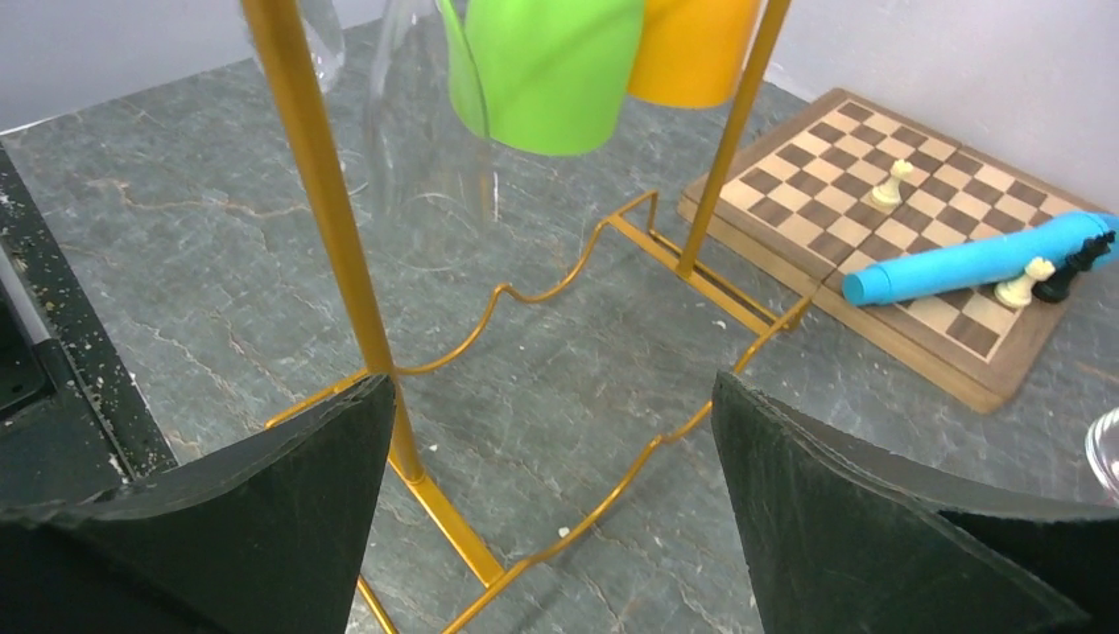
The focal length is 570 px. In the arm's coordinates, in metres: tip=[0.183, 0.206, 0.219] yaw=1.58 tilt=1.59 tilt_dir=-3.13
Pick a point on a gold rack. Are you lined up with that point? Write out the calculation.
Gold rack: pixel (301, 93)
Where the gripper would land, going straight down: (534, 600)
Offset right in the image ≈ -0.057 m
Offset up in the image ≈ 0.033 m
Image right, in the arm's axes = (cos(yaw), sin(yaw)) = (cos(1.58), sin(1.58)) = (-0.009, 1.000)
Image up, in the arm's axes = (-sin(yaw), cos(yaw)) = (-1.000, -0.009)
Move = offset right · image right + offset up · image up = -0.057 · (-0.009, 1.000) + 0.033 · (-1.000, -0.009) = (-0.032, -0.057) m
Goal = tip + move = (0.183, 0.206) + (-0.032, -0.057) = (0.151, 0.149) m
Length of the move = √((-0.032)² + (-0.057)²) = 0.065 m
Lined up (within 0.02 m)? 0.065 ≥ 0.02, so no
